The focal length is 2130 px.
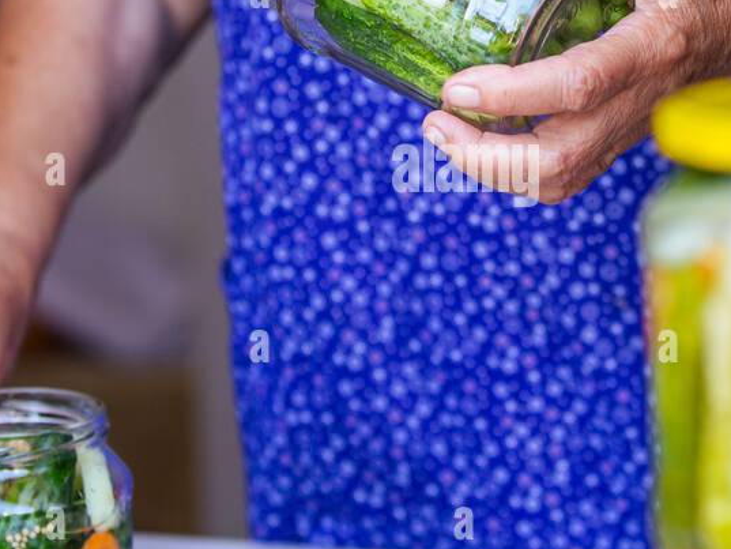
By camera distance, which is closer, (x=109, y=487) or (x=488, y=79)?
(x=488, y=79)

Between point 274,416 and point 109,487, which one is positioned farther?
point 274,416

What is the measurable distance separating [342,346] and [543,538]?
0.19 m

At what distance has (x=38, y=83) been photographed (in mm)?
1555

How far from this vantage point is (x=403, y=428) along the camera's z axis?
1.46 metres

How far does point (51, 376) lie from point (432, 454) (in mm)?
1638

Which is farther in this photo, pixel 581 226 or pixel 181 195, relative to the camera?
pixel 181 195

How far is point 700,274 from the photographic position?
0.62 meters

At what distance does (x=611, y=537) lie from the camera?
1.42 meters

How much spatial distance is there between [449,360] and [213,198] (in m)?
1.59

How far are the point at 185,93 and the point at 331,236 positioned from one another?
169cm

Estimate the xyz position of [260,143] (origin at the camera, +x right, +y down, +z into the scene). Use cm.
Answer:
(-7, -9, 147)

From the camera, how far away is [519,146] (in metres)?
0.98

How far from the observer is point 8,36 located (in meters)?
1.59

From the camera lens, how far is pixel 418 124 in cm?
140

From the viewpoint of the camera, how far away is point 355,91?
1.41 metres

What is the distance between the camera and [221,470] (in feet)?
10.1

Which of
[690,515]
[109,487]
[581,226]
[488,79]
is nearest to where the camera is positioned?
[690,515]

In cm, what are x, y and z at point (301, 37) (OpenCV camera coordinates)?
(-3, -12, 108)

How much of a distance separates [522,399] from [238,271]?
24 centimetres

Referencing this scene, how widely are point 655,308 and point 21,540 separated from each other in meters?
0.49

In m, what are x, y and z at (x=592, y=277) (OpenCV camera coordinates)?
(0.15, 0.00, 1.38)

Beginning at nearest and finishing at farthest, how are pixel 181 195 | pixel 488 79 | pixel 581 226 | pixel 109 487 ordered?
pixel 488 79
pixel 109 487
pixel 581 226
pixel 181 195
